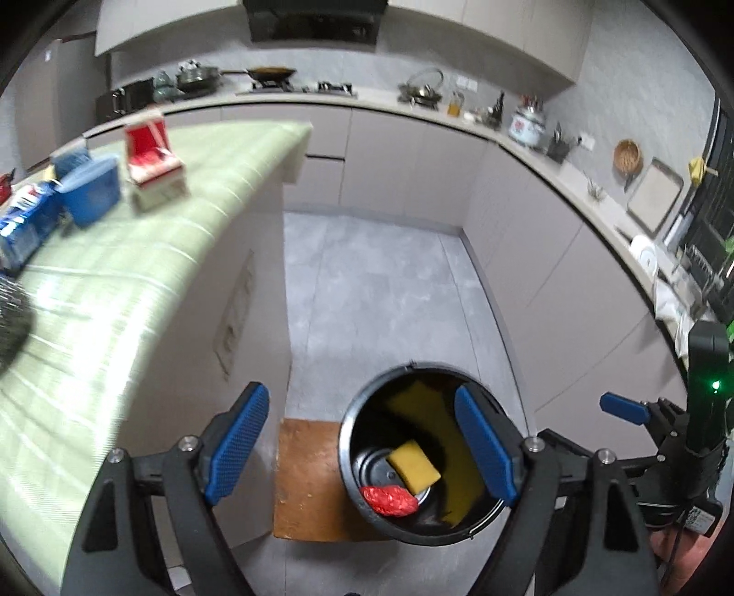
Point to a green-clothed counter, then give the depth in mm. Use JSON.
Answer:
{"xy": [137, 284], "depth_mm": 149}

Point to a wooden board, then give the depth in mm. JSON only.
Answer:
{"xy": [307, 481], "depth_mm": 451}

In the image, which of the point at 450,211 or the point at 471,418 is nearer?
the point at 471,418

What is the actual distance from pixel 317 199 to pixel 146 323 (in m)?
1.726

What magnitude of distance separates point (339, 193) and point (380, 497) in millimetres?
1650

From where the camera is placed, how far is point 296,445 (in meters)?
0.493

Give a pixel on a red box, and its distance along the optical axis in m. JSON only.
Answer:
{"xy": [149, 153], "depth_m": 0.222}

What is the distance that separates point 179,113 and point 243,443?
1920 mm

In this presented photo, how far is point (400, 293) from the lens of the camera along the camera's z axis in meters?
1.414

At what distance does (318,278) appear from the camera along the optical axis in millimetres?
1400

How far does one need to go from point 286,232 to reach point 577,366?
1629 millimetres

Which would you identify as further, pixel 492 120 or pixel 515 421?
pixel 492 120

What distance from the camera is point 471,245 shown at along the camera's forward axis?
1659 mm

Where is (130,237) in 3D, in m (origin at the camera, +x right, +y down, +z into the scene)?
(-0.199, -0.065, 0.180)

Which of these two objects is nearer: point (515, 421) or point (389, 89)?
point (515, 421)

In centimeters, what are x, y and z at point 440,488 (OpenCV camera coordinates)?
(16.2, 34.6, 45.3)

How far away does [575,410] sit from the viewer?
72.6 centimetres

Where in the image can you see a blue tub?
[92, 188]

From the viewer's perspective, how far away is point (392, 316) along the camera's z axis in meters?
1.309

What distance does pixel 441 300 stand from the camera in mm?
1425

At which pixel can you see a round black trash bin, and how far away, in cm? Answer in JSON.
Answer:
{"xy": [355, 415], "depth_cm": 32.4}

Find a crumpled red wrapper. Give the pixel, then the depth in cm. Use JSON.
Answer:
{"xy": [389, 499], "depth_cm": 41.7}

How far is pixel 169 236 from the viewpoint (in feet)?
0.606
